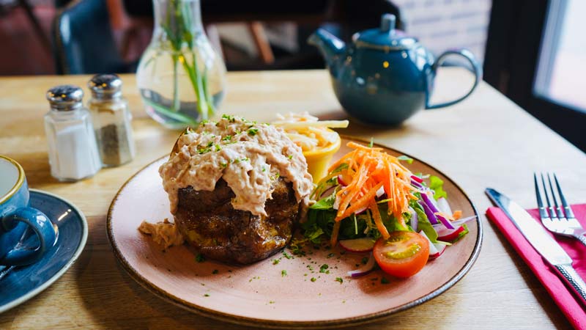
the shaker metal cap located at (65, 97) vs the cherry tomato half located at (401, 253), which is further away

the shaker metal cap

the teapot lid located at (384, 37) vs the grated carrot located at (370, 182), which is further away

the teapot lid

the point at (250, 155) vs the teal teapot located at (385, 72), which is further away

the teal teapot located at (385, 72)

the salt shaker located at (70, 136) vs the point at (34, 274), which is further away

the salt shaker located at (70, 136)

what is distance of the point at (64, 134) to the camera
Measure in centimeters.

68.7 centimeters

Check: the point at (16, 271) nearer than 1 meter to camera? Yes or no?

yes

